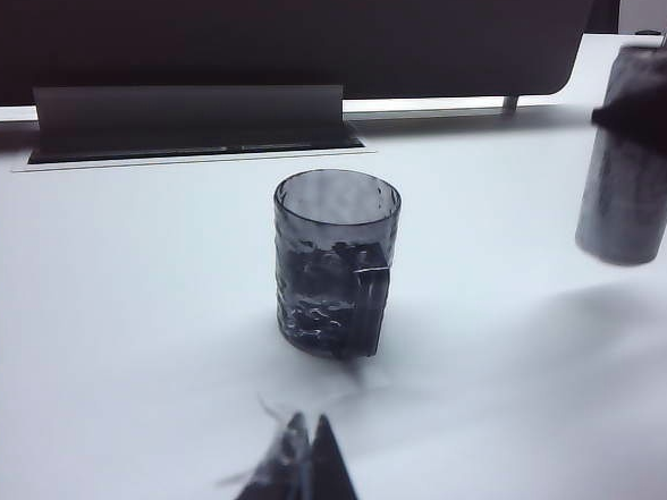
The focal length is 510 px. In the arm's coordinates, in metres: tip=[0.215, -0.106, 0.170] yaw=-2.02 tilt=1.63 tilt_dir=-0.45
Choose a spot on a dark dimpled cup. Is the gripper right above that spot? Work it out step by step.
Dark dimpled cup: at (331, 256)
Spot straight below the gripper: below the image
Offset right in the image ~ -0.004 m
Offset up in the image ~ 0.184 m
Image right, in the arm's axes = (cos(yaw), sin(yaw)) = (cos(-2.02), sin(-2.02)) = (-0.434, -0.901)
Image up, in the arm's axes = (-sin(yaw), cos(yaw)) = (0.901, -0.434)
Move = offset right * image right + offset up * image up = -0.004 * (-0.434, -0.901) + 0.184 * (0.901, -0.434) = (0.168, -0.076) m
Target = tip + move = (0.215, -0.106) + (0.168, -0.076) = (0.383, -0.182) m
Distance to move = sqrt(0.168**2 + (-0.076)**2) = 0.184 m
Lined up (within 0.02 m)? 0.184 >= 0.02, so no
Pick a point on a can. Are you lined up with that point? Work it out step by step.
Can: at (626, 181)
Spot straight below the gripper: below the image
Offset right in the image ~ 0.187 m
Offset up in the image ~ 0.254 m
Image right, in the arm's axes = (cos(yaw), sin(yaw)) = (cos(-2.02), sin(-2.02)) = (-0.434, -0.901)
Image up, in the arm's axes = (-sin(yaw), cos(yaw)) = (0.901, -0.434)
Move = offset right * image right + offset up * image up = 0.187 * (-0.434, -0.901) + 0.254 * (0.901, -0.434) = (0.148, -0.279) m
Target = tip + move = (0.215, -0.106) + (0.148, -0.279) = (0.363, -0.385) m
Distance to move = sqrt(0.148**2 + (-0.279)**2) = 0.316 m
Lined up (within 0.02 m)? 0.316 >= 0.02, so no
